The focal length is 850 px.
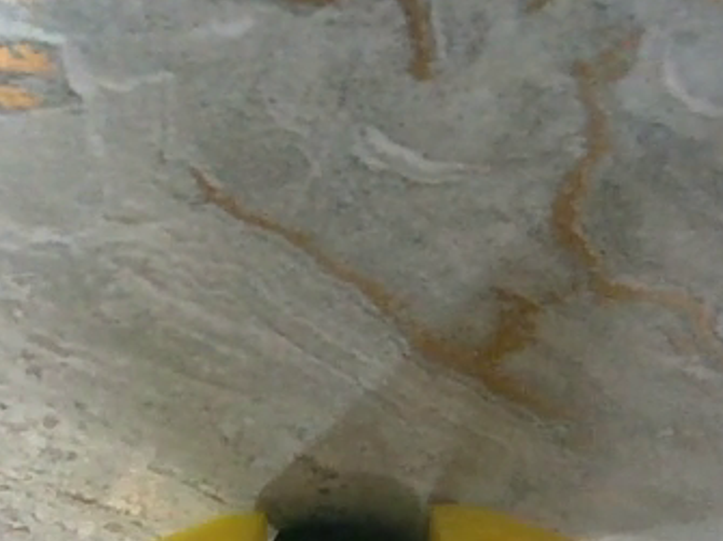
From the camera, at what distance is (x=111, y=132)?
6.1 centimetres

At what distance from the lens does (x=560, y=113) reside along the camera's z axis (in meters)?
0.06

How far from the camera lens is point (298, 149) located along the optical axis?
0.204 feet

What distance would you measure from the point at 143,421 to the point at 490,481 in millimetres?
36

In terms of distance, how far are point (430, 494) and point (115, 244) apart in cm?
4.4

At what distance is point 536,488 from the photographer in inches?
3.58

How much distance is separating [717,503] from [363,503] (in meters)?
0.04

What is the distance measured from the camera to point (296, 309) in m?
0.07

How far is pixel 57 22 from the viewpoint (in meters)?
0.06

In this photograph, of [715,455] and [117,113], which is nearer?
[117,113]

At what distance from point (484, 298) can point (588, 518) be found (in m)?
0.04

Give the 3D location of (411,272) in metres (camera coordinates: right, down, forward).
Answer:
(0.004, 0.000, 0.070)

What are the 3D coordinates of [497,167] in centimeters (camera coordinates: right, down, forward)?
(1.0, -0.8, 6.4)

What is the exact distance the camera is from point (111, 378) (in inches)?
3.06

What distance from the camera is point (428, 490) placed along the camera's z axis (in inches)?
3.56

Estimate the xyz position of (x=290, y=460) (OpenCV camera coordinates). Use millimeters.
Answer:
(-7, 19, 87)

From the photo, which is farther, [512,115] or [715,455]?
[715,455]

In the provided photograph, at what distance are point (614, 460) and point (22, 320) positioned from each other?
5.9 centimetres

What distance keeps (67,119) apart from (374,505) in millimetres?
53

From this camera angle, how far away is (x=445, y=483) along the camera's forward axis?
9.0 cm
